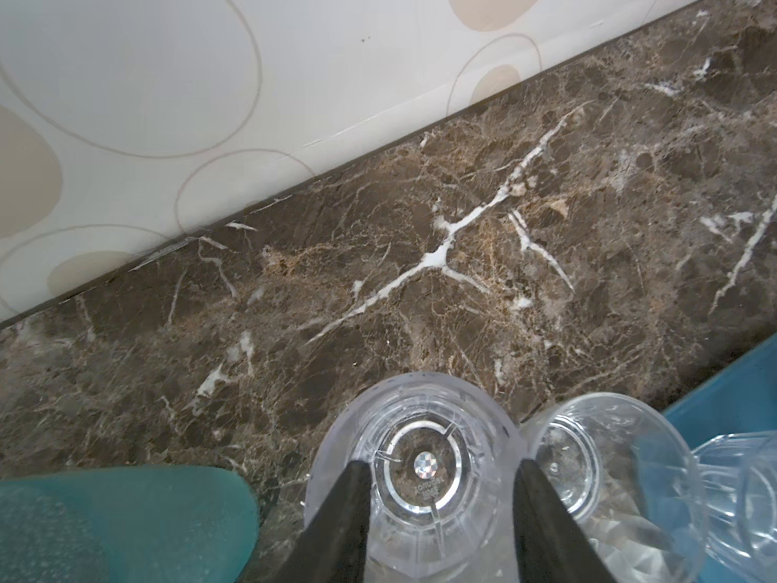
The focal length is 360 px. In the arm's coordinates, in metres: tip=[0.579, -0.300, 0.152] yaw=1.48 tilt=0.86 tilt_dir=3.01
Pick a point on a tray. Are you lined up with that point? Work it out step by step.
Tray: pixel (749, 383)
Going straight down, the gripper lands at: (432, 451)
Gap right in the picture ≈ 0.207 m
Gap up in the picture ≈ 0.037 m
Picture right, in the arm's axes = (cos(yaw), sin(yaw)) = (cos(1.48), sin(1.48)) = (0.091, 0.996)
Picture up, in the arm's axes = (-sin(yaw), cos(yaw)) = (-0.996, 0.091)
Move = gap right * picture right + gap up * picture up = 0.207 * (0.091, 0.996) + 0.037 * (-0.996, 0.091) = (-0.018, 0.210) m
Target = tip + move = (0.579, -0.300) + (-0.018, 0.210) = (0.561, -0.090) m
Distance to move = sqrt((-0.018)^2 + 0.210^2) = 0.211 m
Lined up (within 0.02 m)? 0.211 >= 0.02, so no
